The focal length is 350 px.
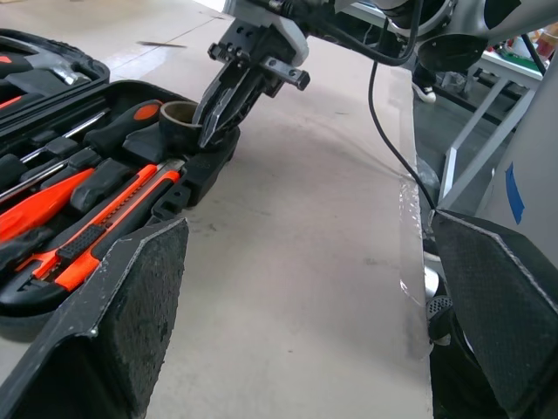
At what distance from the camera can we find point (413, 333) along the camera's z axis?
237mm

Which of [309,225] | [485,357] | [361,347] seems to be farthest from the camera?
[309,225]

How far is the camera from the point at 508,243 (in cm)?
7.1

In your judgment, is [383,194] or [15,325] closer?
[15,325]

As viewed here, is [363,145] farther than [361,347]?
Yes

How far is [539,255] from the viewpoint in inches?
2.66

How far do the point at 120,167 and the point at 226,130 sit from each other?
0.085 meters

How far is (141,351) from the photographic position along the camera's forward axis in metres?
0.068

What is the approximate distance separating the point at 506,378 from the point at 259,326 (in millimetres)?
157

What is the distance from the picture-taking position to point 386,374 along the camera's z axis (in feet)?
0.684

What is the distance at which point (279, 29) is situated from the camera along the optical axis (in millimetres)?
251

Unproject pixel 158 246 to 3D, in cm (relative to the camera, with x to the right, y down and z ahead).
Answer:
(-2.8, 0.8, 7.8)

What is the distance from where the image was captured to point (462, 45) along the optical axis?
0.331m

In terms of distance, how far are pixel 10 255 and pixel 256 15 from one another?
0.219m

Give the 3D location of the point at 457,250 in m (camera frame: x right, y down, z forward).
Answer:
(0.045, 0.010, 0.087)

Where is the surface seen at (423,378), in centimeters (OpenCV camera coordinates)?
(9.0, 10.5, 21.4)

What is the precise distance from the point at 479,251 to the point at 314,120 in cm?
36.6

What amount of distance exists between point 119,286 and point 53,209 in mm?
187

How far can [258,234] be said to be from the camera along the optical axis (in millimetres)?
263

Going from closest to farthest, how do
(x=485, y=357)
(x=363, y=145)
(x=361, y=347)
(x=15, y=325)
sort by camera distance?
1. (x=485, y=357)
2. (x=15, y=325)
3. (x=361, y=347)
4. (x=363, y=145)

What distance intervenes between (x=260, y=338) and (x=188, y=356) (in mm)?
42

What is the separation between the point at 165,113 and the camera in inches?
10.99

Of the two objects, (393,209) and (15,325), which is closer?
(15,325)
